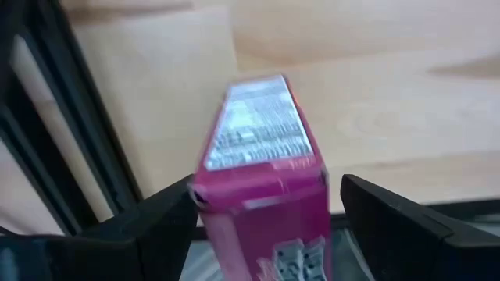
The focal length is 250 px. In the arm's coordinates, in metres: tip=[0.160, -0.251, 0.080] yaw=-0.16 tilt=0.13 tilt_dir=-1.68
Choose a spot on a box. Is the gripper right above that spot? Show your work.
Box: pixel (259, 184)
Where the gripper would land: (275, 186)
Error right in the image ≈ -0.007 m
Error up in the image ≈ 0.019 m
Image right, in the arm's axes = (cos(yaw), sin(yaw)) = (cos(-0.16), sin(-0.16)) = (0.987, -0.159)
Image up, in the arm's axes = (-sin(yaw), cos(yaw)) = (0.159, 0.987)
Move = error right * image right + error up * image up = -0.007 * (0.987, -0.159) + 0.019 * (0.159, 0.987) = (-0.004, 0.020) m
New position = tip + move = (0.160, -0.251) + (-0.004, 0.020) = (0.156, -0.231) m
Length of the move = sqrt((-0.004)^2 + 0.020^2) = 0.02040 m
Lined up (within 0.02 m)? 0.02040 >= 0.02, so no
